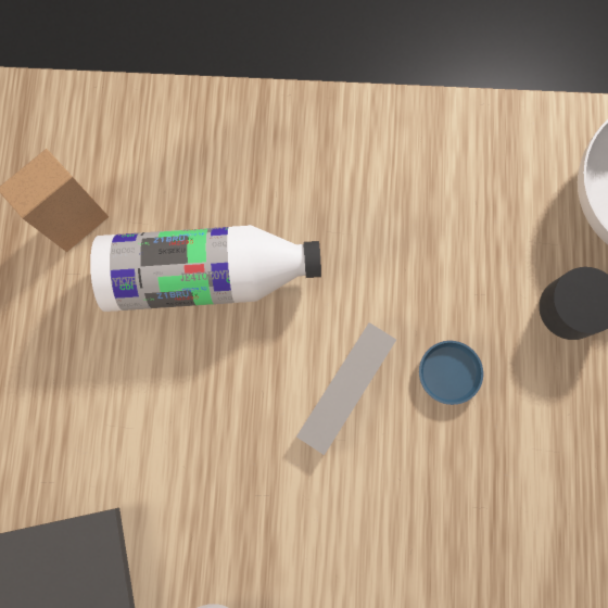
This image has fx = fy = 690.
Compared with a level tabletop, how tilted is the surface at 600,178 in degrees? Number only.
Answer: 1
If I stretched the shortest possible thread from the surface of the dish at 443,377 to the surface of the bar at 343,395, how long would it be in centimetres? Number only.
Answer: 2.6
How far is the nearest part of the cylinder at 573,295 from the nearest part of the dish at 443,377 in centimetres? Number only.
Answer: 6.6
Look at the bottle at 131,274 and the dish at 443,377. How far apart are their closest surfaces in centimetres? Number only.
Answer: 10.7
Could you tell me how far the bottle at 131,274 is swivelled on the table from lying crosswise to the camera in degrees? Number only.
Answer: 4
